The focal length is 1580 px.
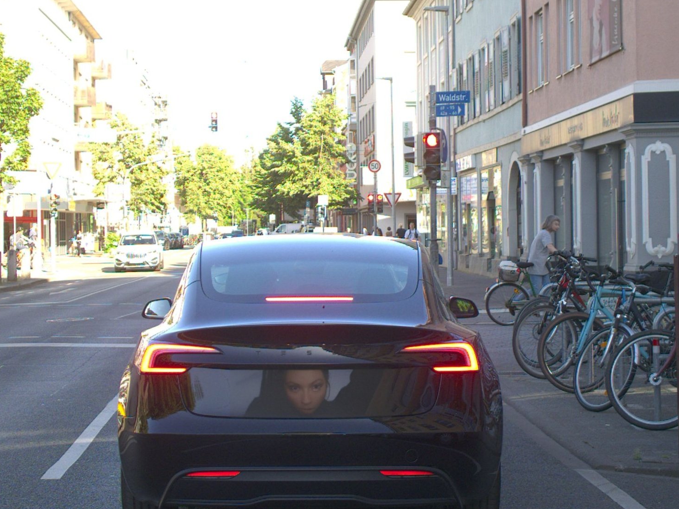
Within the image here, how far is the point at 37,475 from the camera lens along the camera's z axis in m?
9.55

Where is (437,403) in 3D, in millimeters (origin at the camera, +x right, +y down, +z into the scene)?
(429, 651, 6961)

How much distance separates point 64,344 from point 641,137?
43.9 feet

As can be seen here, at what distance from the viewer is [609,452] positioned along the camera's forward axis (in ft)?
34.6

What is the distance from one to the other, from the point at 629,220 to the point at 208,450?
83.2 feet

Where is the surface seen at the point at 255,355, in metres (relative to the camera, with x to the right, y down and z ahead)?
(-0.37, 0.44, 7.00)

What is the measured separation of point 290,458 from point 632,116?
78.8 ft

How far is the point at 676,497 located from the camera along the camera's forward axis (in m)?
8.86

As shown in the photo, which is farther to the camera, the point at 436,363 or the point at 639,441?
the point at 639,441

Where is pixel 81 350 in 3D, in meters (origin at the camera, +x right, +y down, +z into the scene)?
(-3.15, 1.16, 19.25)

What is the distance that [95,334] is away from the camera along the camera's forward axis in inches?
852

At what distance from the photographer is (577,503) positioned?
8675 mm

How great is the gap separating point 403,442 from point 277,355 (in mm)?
673

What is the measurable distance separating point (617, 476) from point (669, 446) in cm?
129

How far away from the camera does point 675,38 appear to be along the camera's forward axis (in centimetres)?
2841

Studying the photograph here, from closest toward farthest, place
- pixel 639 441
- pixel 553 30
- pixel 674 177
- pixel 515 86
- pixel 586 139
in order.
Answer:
pixel 639 441 → pixel 674 177 → pixel 586 139 → pixel 553 30 → pixel 515 86

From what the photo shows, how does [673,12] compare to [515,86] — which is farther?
[515,86]

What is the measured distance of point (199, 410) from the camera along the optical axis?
6903 mm

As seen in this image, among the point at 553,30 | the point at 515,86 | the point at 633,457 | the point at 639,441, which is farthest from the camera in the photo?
the point at 515,86

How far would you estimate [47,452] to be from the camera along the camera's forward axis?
10.5m

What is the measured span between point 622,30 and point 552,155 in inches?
314

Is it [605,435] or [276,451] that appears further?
[605,435]

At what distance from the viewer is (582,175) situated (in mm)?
36365
